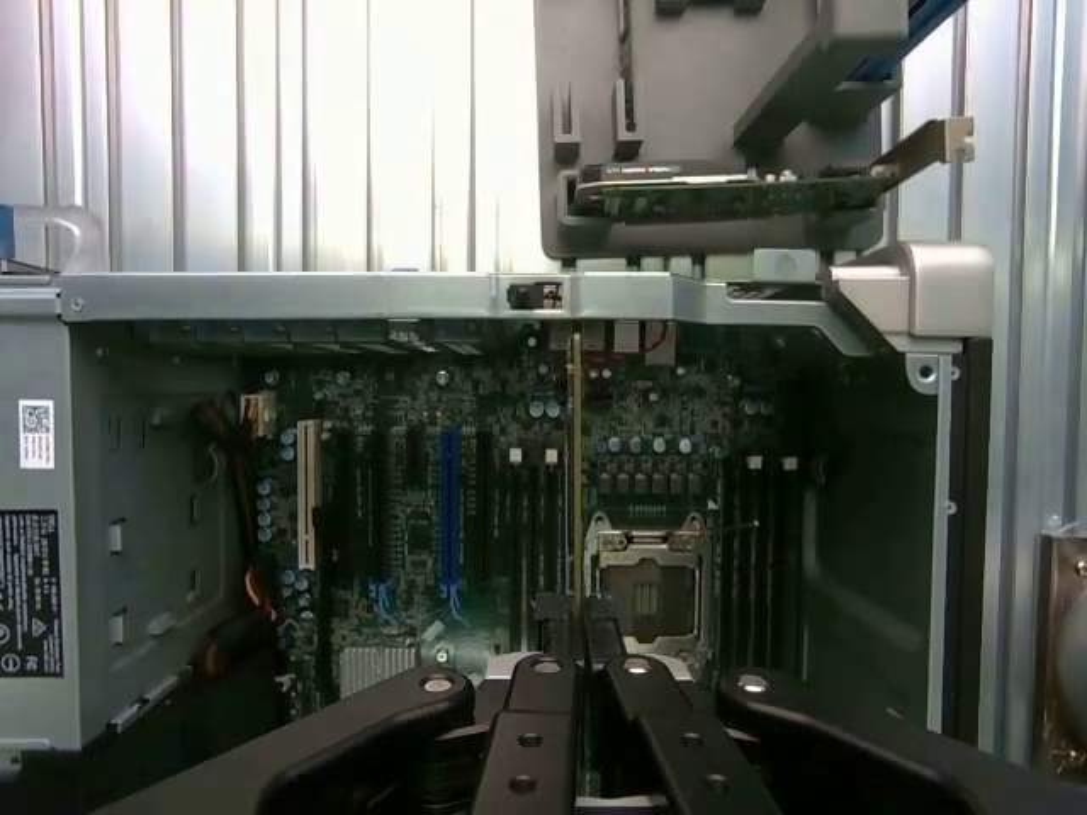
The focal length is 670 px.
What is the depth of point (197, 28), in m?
0.40
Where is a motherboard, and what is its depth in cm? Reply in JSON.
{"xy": [416, 522], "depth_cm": 39.7}
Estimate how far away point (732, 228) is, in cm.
40.3
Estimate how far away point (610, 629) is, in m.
0.13
